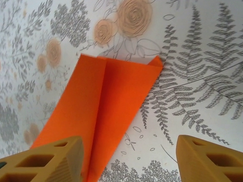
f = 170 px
the paper seen at 107,104 forward distance from tips along the approach axis = 0.08 m
the paper seen at 107,104 lateral side vs the fingertips = left
